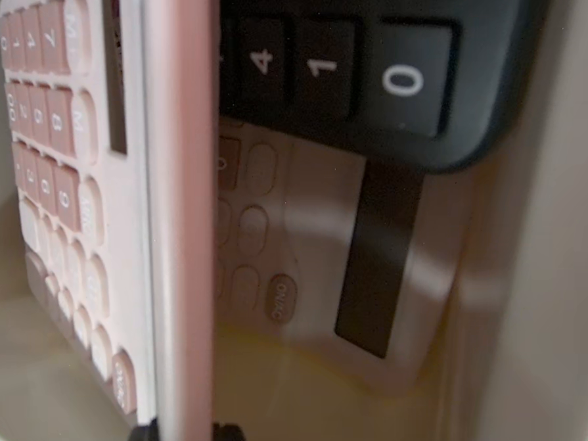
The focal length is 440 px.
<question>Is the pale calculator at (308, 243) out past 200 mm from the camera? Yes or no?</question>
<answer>No</answer>
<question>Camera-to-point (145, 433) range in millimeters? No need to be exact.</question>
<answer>Roughly 86 mm from the viewpoint.</answer>
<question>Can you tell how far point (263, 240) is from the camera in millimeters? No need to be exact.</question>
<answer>That's 168 mm.</answer>
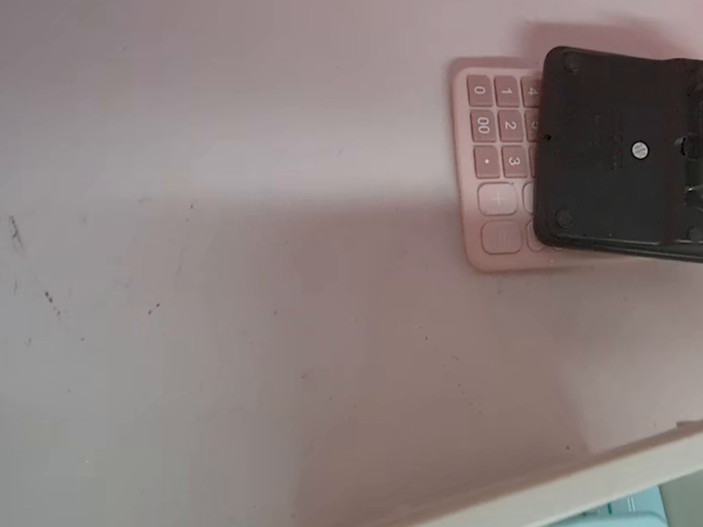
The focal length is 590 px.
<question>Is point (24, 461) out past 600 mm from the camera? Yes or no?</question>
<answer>No</answer>
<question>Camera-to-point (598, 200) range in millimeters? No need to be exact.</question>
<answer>Roughly 316 mm from the viewpoint.</answer>
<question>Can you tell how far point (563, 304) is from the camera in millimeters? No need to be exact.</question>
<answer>That's 339 mm.</answer>
